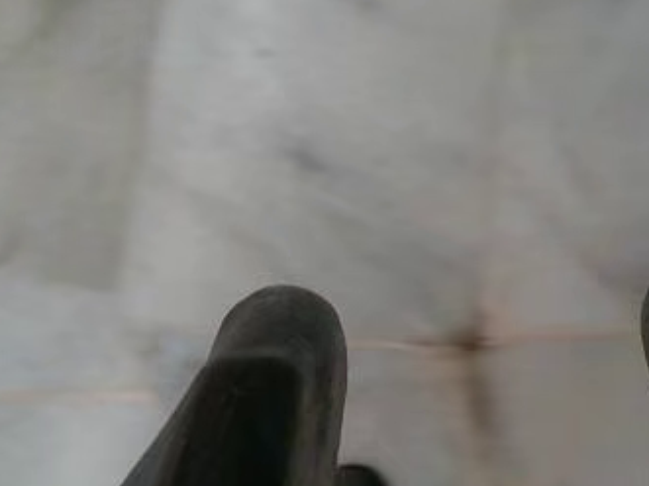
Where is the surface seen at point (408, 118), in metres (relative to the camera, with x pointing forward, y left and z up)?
(0.725, -0.077, 0.111)

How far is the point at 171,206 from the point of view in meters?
0.726

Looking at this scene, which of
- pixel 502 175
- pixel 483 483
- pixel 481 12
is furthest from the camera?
pixel 481 12

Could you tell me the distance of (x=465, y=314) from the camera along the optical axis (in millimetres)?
665

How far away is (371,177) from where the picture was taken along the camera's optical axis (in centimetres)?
70.9

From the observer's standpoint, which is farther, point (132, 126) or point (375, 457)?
point (132, 126)

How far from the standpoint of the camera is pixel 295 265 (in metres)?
0.696

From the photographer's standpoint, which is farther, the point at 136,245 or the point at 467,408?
the point at 136,245

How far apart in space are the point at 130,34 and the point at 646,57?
0.503m

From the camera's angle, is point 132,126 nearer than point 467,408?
No

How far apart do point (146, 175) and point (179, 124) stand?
2.20 inches

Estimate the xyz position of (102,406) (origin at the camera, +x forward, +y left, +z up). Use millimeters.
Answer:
(692, 188, -141)

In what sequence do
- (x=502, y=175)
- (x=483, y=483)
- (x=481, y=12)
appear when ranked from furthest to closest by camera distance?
(x=481, y=12) → (x=502, y=175) → (x=483, y=483)

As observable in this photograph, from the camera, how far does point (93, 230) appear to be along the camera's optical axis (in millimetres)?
731

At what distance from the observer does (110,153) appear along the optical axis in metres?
0.750

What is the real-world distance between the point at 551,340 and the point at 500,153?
17.4cm

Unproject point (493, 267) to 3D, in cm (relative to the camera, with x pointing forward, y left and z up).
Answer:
(67.3, -14.5, -2.2)

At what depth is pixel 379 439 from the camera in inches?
25.61

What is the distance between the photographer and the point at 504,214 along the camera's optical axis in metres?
0.687

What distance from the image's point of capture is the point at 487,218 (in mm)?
686

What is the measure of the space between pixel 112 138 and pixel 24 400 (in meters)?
0.245

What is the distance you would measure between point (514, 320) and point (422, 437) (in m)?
0.126

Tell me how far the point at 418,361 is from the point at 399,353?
18 millimetres
